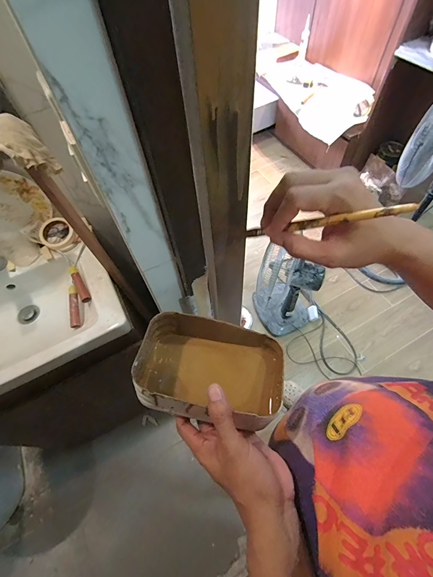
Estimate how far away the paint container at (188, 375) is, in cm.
36.8
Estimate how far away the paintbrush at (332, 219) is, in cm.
26.5
